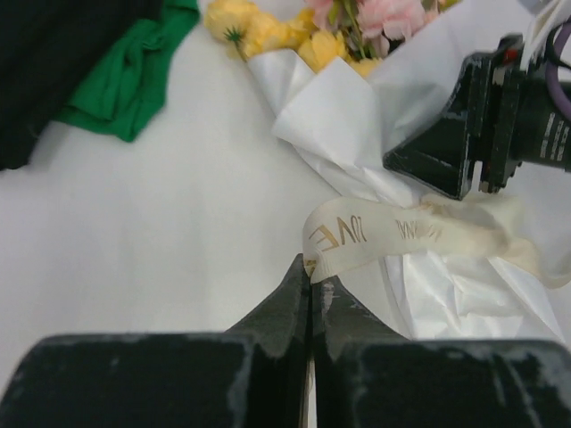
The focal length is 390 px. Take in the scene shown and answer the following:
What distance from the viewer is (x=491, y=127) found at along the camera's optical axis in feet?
0.806

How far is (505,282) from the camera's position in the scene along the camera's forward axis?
0.281m

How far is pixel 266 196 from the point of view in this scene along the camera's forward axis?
353 millimetres

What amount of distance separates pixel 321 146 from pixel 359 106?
0.158ft

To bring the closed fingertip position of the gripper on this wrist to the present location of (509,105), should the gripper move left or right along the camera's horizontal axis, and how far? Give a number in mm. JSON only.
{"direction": "right", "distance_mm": 127}

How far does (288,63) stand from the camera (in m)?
0.357

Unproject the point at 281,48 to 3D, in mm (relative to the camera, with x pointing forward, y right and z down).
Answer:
(375, -3, -161)

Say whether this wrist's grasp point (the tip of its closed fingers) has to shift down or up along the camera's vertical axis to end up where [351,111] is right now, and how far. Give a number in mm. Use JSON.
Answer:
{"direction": "up", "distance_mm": 105}

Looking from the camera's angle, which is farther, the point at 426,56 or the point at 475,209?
the point at 426,56

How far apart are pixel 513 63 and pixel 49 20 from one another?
35.1cm

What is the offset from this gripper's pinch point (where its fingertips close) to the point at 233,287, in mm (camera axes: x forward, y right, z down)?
(172, -53, 41)

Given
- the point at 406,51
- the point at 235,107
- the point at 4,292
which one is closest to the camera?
the point at 4,292

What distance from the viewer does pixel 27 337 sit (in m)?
0.294

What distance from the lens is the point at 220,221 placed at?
1.117 ft

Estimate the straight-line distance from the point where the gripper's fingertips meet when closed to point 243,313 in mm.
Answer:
181

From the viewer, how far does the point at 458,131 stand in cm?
25.6

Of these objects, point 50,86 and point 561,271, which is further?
point 561,271

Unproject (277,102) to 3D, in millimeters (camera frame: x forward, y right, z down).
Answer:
(360, -7, -104)

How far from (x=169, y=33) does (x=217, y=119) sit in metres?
0.107

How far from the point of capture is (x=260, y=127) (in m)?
0.380

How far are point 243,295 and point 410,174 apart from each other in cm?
16.8

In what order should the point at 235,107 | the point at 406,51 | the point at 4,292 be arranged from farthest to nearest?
the point at 235,107 → the point at 406,51 → the point at 4,292

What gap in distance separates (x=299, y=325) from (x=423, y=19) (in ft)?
1.204

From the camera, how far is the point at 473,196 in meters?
0.310

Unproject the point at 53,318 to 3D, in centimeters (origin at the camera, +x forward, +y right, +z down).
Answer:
(30.0, -17.2, 7.8)

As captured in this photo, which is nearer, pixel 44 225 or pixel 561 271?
pixel 44 225

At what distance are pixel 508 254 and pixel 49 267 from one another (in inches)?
14.03
